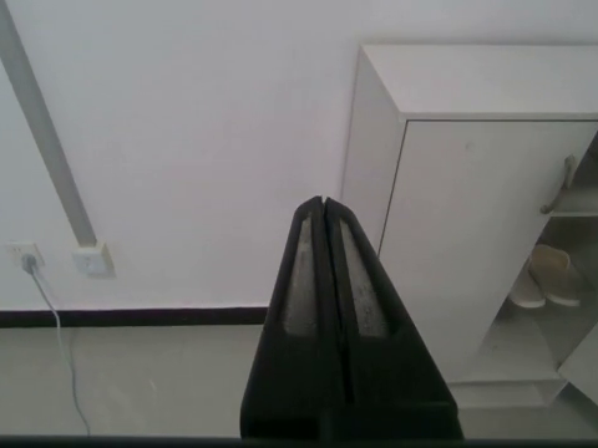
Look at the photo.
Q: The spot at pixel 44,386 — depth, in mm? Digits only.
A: 1045
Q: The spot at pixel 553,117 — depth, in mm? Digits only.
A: 506
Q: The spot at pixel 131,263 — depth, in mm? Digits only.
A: 1021
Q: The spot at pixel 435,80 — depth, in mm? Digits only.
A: 570
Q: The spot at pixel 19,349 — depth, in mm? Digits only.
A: 1110
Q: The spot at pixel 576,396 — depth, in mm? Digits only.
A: 1096
